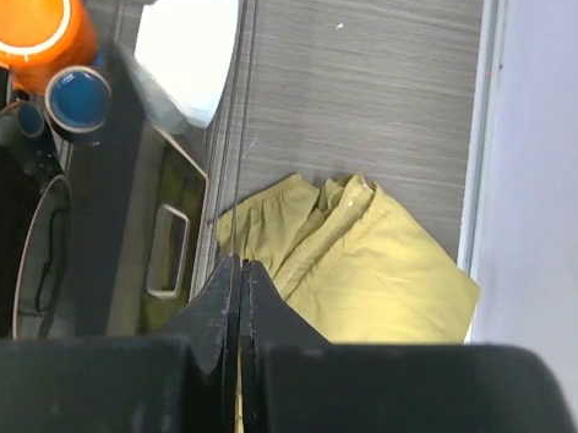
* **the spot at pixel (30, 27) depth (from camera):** 33.4 cm
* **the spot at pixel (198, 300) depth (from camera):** 10.2 cm
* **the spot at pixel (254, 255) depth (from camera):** 42.8 cm
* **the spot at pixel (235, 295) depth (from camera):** 10.5 cm
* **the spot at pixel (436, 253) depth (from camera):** 47.9 cm
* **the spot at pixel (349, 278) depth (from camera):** 45.4 cm
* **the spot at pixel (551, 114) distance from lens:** 49.1 cm
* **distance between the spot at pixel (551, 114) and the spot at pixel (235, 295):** 48.6 cm
